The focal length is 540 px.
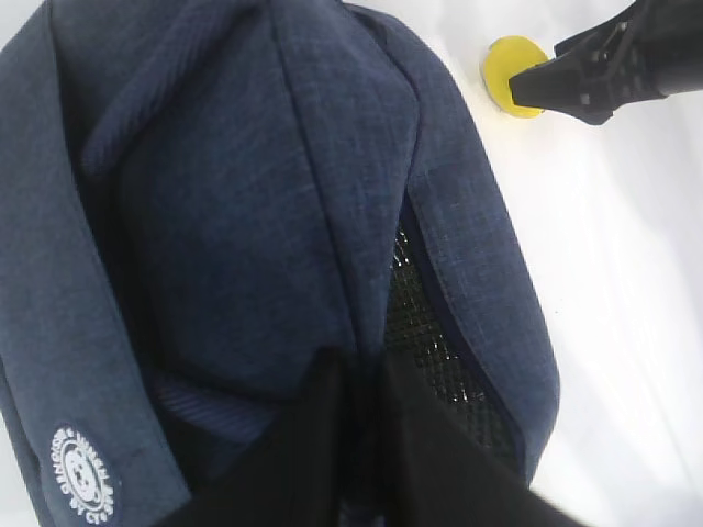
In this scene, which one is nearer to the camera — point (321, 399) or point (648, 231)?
point (321, 399)

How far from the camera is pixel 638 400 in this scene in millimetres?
460

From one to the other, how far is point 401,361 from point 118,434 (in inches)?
2.68

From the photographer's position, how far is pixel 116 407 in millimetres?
124

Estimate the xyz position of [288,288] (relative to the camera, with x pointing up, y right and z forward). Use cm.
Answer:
(-0.9, -1.3, 11.0)

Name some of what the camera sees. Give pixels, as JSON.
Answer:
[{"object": "round white logo", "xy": [84, 475]}]

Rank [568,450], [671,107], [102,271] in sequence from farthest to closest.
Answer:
[671,107] > [568,450] > [102,271]

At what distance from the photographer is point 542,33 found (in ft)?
1.63

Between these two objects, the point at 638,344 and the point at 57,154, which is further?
the point at 638,344

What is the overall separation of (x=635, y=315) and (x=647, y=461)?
0.396 feet

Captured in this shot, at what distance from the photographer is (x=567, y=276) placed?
1.485 feet

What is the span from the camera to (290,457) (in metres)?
0.08

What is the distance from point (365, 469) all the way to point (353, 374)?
0.02m

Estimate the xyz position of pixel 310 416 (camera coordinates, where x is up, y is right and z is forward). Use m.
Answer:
(-0.028, -0.007, 0.088)

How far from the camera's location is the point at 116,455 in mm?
126

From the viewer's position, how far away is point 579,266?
0.46 metres

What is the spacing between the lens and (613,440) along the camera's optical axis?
1.437ft

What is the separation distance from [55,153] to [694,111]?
646 millimetres
